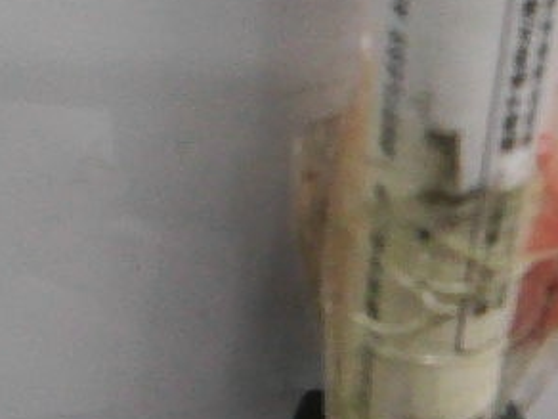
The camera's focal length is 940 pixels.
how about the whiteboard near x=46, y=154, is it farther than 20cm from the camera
no
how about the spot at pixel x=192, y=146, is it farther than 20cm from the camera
no
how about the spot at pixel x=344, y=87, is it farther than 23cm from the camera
no
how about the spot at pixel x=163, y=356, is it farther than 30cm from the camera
no
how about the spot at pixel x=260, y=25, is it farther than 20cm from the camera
no
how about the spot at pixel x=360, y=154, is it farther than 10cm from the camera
no
